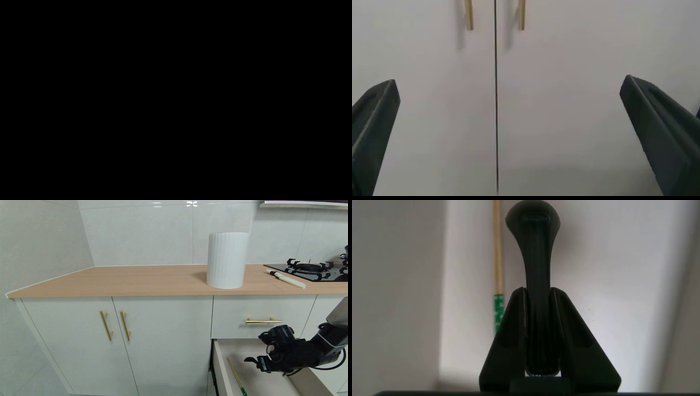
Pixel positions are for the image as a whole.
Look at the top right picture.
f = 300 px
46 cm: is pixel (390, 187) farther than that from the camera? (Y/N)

Y.

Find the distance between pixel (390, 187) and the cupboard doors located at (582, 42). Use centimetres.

Pixel (390, 187) and the cupboard doors located at (582, 42) sit about 58 cm from each other.

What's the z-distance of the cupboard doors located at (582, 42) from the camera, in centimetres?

In this image, the depth of the cupboard doors located at (582, 42) is roughly 55 cm.

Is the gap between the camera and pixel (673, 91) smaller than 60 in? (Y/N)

Y.

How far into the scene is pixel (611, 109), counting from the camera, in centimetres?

The estimated depth of pixel (611, 109) from the camera is 64 cm.

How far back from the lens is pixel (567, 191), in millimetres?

Measured from the camera, pixel (567, 191) is 784 mm away.

